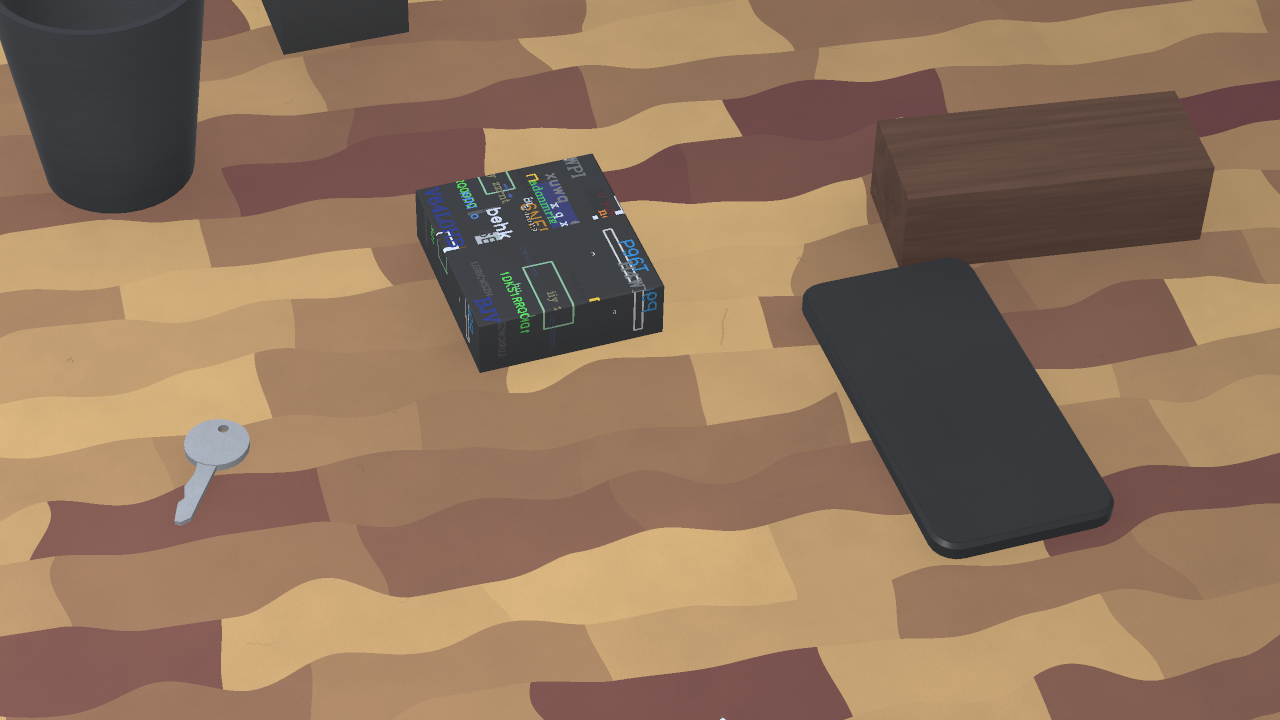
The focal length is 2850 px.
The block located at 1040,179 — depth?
111.4 cm

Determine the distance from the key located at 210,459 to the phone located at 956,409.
27.6 cm

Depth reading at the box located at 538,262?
109.0 cm

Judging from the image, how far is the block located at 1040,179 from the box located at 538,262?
20.0 cm

